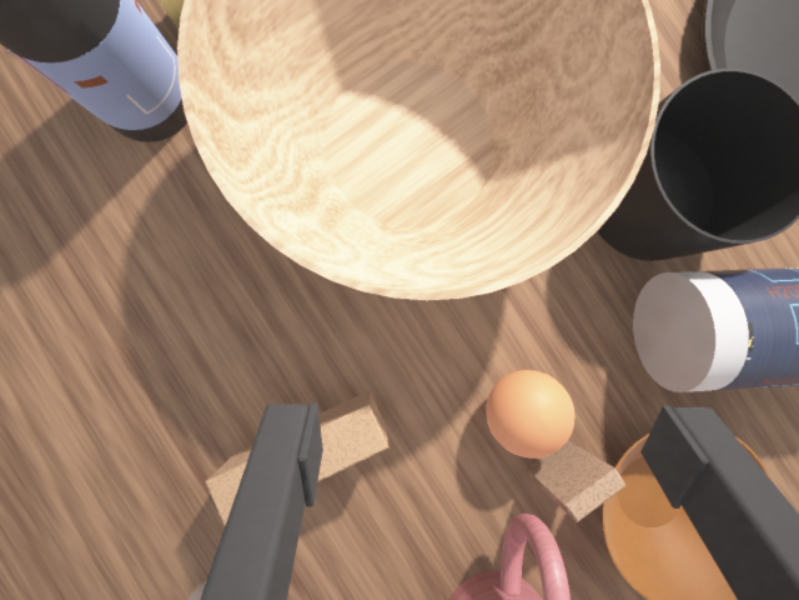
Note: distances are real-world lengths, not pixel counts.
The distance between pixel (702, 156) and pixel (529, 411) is 18.4 cm.
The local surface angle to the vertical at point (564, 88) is 29°.
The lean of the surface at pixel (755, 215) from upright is 1°.
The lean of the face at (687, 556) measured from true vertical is 40°.
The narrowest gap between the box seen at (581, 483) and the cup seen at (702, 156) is 10.8 cm.
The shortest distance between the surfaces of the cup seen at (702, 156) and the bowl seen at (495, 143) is 1.9 cm.
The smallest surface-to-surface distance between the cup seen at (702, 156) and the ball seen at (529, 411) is 8.4 cm.
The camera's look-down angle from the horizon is 85°.
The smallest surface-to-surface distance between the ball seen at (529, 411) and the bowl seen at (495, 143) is 6.1 cm.
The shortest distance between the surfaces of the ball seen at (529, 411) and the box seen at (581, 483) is 1.0 cm.
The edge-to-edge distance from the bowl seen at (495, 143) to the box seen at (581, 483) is 9.9 cm.
